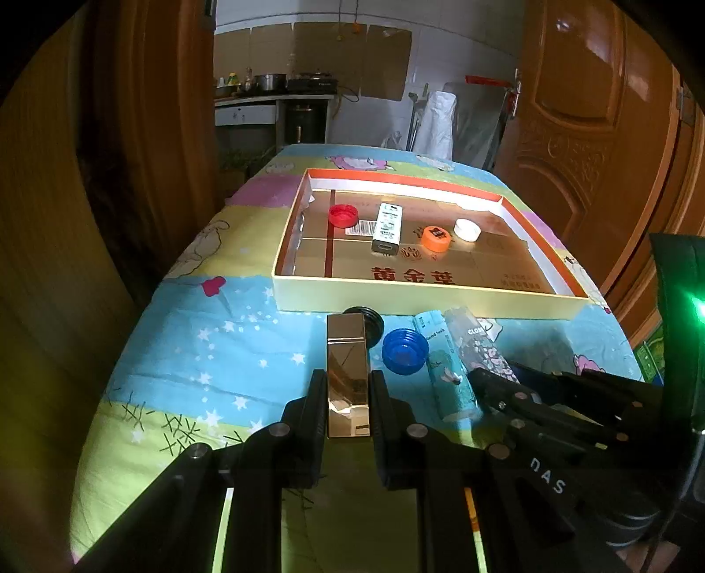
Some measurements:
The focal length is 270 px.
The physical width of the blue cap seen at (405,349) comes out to 2.9 centimeters.
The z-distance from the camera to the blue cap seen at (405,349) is 17.0 centimeters.
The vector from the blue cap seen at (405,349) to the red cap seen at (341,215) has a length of 16.0 centimeters.
